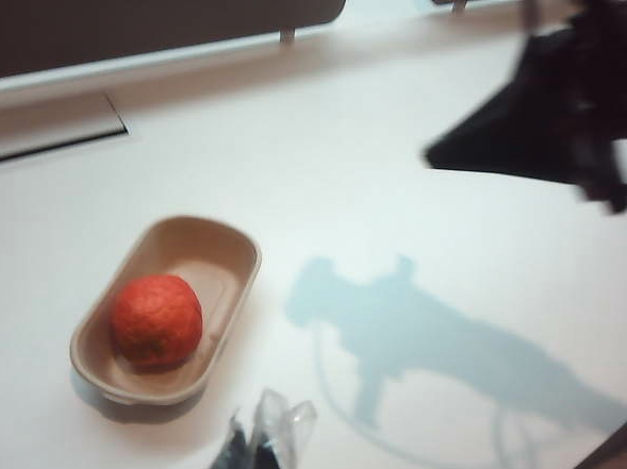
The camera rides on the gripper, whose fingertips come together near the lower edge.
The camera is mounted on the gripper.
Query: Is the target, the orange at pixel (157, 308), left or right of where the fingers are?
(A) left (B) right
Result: A
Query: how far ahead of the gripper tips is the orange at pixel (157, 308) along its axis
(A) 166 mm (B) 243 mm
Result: B
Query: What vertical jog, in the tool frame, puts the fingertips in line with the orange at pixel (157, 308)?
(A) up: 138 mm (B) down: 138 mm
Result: B
